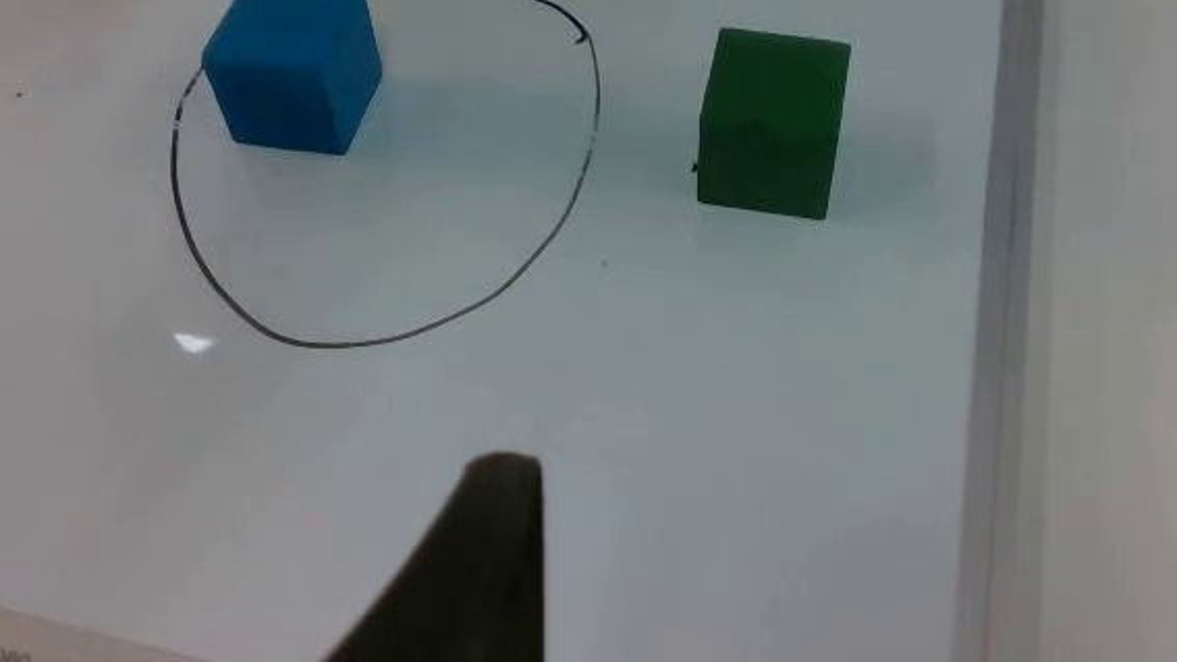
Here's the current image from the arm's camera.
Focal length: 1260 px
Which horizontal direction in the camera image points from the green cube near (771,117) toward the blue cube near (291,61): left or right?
left

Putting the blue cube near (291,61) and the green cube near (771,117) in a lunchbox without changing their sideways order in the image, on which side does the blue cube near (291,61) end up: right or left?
left

